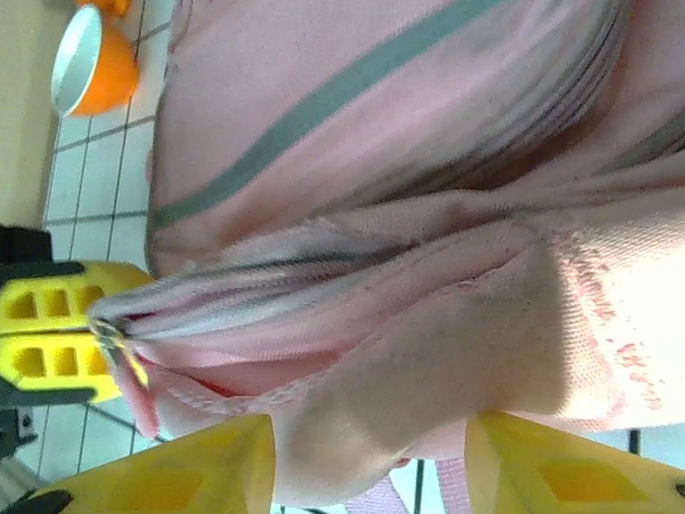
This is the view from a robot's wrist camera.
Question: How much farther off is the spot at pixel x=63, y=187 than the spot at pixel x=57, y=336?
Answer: 45.7 centimeters

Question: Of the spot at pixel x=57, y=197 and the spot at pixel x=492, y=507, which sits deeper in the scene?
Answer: the spot at pixel x=57, y=197

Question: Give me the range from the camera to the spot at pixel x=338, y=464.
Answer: 9.9 centimeters

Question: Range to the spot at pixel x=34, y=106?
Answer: 73.2 centimeters

